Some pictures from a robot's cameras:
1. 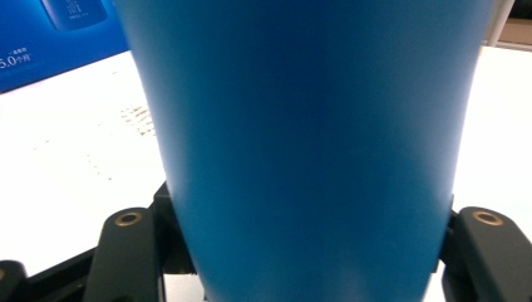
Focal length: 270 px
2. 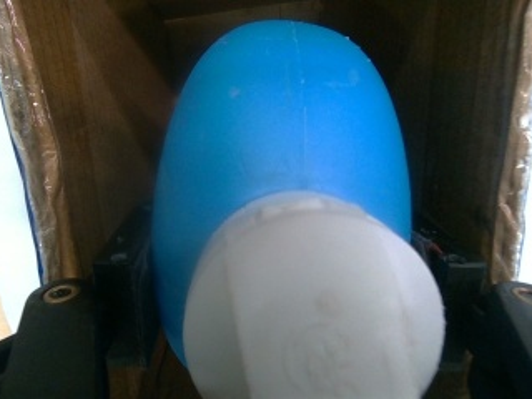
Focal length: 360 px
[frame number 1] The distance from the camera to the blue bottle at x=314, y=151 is 4.2 cm.
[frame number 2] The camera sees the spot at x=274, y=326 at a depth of 5.1 cm.
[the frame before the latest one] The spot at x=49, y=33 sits 34.4 cm from the camera.
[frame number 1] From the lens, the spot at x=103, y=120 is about 25.1 cm away.
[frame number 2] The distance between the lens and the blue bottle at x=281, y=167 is 6.6 cm.
